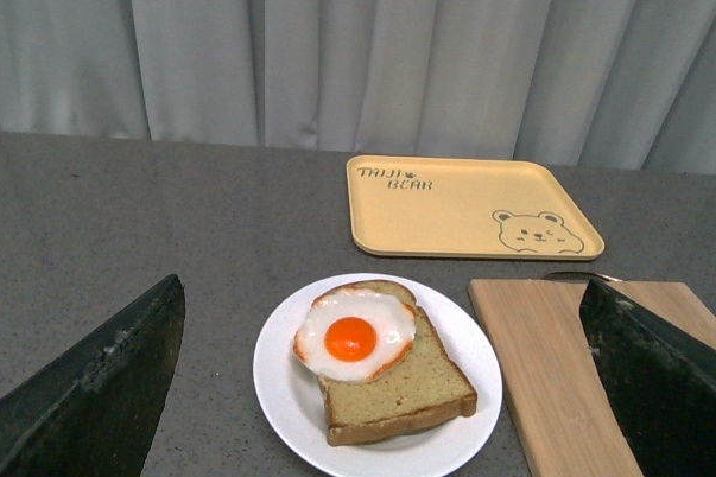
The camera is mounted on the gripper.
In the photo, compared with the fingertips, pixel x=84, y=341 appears lower.
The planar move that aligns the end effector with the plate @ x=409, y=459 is 0.040 m to the right and 0.244 m down.
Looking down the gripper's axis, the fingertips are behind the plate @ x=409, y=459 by 0.113 m.
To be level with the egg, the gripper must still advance 0.189 m.
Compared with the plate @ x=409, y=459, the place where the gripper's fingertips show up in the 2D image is higher.
